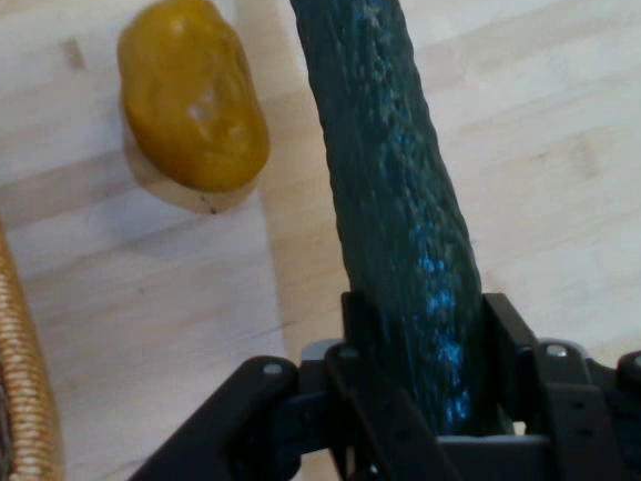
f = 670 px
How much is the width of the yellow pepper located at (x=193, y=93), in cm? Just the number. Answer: 5.7
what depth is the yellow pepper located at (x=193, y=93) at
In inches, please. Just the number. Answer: 11.1
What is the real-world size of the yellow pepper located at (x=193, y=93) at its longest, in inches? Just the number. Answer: 3.5
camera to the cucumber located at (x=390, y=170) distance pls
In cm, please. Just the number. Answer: 16.9
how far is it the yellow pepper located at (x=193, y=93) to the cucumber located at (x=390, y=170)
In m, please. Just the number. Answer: 0.138
